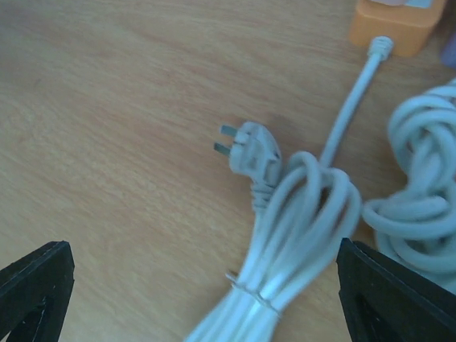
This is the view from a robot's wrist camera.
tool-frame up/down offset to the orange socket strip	2.2 inches up
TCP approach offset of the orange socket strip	5.5 inches
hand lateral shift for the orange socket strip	5.0 inches right
